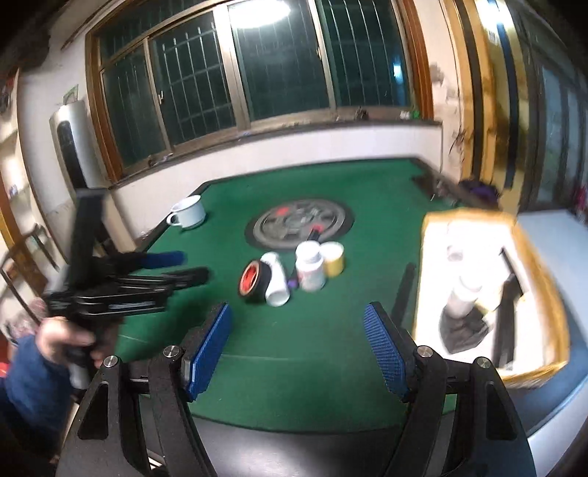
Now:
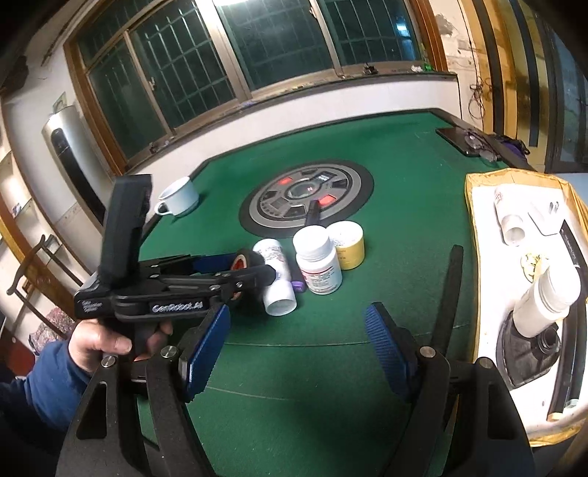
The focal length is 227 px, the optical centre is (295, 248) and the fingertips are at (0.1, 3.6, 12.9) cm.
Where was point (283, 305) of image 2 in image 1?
[278, 297]
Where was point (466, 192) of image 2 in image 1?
[422, 227]
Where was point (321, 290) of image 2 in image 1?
[310, 287]
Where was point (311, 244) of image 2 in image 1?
[307, 253]
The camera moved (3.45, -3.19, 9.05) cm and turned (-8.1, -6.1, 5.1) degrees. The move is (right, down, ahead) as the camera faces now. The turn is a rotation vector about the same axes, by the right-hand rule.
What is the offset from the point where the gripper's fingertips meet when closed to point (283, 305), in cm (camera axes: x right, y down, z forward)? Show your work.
Same point in image 1: (278, 297)
Lens distortion: small
With the camera's turn undone = (278, 297) rotated by (8.1, 6.1, -5.1) degrees = (305, 264)
Parallax in y = 264 − 305 = -41 px
Pixels from centre = 264 − 248 = 16 px
Depth = (focal length × move down − pixels from centre × move ahead) ÷ parallax = (227 × (-3.19) − 16 × 9.05) ÷ (-41) = (-724.13 − 144.8) ÷ (-41) = -868.93 ÷ (-41) = 21.2 cm
Right of the camera = (x − centre x) × depth ÷ focal length = (283 − 295) × 21.2 ÷ 227 = -1.1 cm
Down from the camera = (y − centre y) × depth ÷ focal length = (305 − 248) × 21.2 ÷ 227 = 5.3 cm
Offset = (right, down, depth) − fingertips = (-1.1, 5.3, 21.2) − (0.1, 3.6, 12.9) = (-1.2, 1.7, 8.3) cm
Is that point where the fingertips would close? no
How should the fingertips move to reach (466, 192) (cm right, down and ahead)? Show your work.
Same point in image 1: (422, 227)
Lens distortion: too large to triangulate
Depth ≈ 21.9 cm
Right of the camera ≈ 21.7 cm
Down from the camera ≈ -7.1 cm
Offset = (right, down, depth) − fingertips = (21.7, -7.1, 21.9) − (0.1, 3.6, 12.9) = (21.6, -10.7, 9.0) cm
Is that point where the fingertips would close? no
